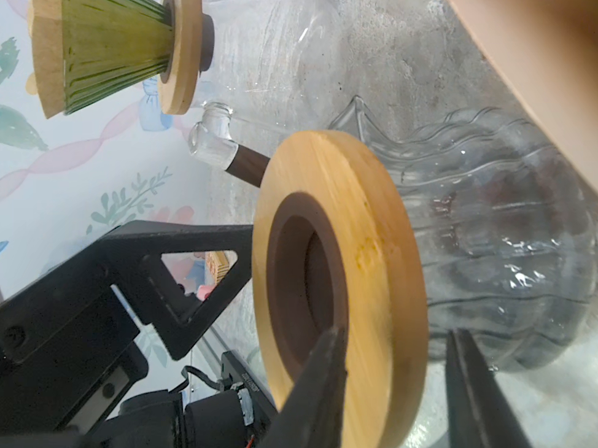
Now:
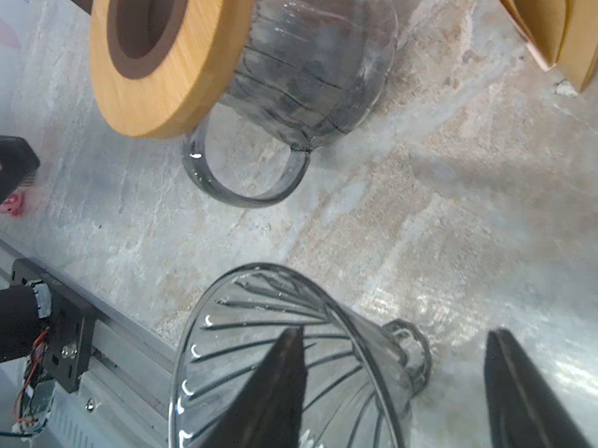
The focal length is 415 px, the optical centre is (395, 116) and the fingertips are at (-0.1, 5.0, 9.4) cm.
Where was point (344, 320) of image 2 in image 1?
out of view
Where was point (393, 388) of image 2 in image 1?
out of view
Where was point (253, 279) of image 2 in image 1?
out of view
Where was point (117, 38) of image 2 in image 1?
[279, 323]
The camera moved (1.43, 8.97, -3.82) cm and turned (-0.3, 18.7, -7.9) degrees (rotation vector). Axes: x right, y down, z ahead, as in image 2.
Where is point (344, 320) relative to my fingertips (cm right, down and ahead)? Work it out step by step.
In image 1: out of view, so can't triangulate
Depth ≈ 11.9 cm
Right of the camera ≈ -1.4 cm
Down from the camera ≈ 5.5 cm
Offset = (right, down, depth) - fingertips = (-1.4, 5.5, 11.9) - (-0.1, 5.0, 9.4) = (-1.3, 0.5, 2.5) cm
Between the fingers? no
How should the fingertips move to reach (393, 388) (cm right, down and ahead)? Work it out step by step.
In image 1: out of view, so can't triangulate
Depth ≈ 12.1 cm
Right of the camera ≈ 0.0 cm
Down from the camera ≈ 7.5 cm
Offset = (right, down, depth) - fingertips = (0.0, 7.5, 12.1) - (-0.1, 5.0, 9.4) = (0.1, 2.5, 2.7) cm
Between the fingers? no
